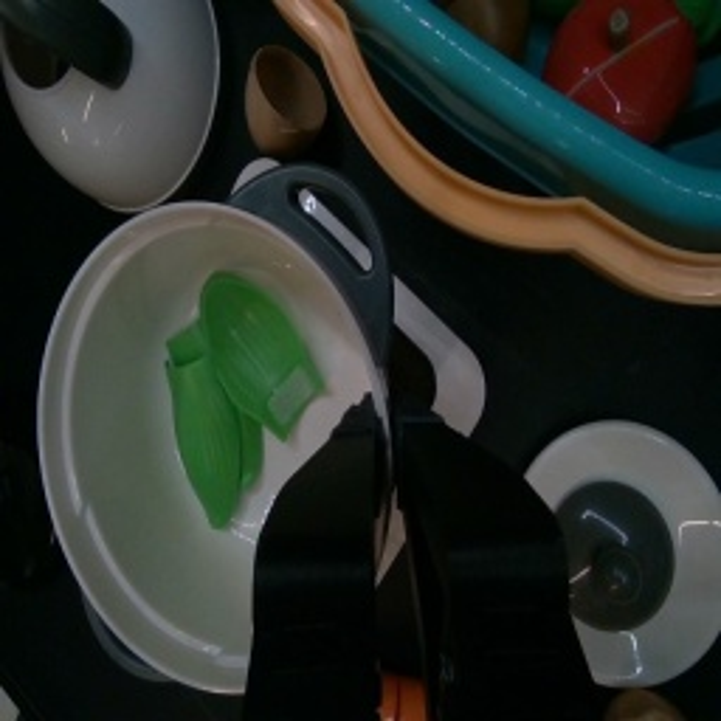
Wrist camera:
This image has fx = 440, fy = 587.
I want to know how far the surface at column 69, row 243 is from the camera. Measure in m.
~0.31 m

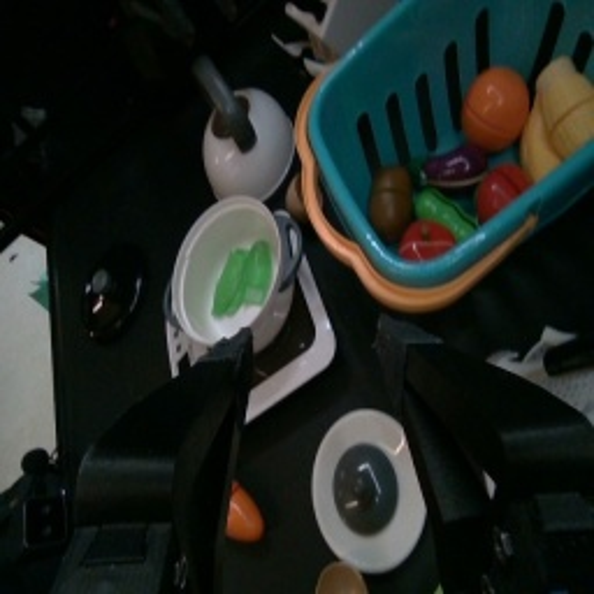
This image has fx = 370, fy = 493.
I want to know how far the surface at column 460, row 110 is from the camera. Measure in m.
~0.38 m

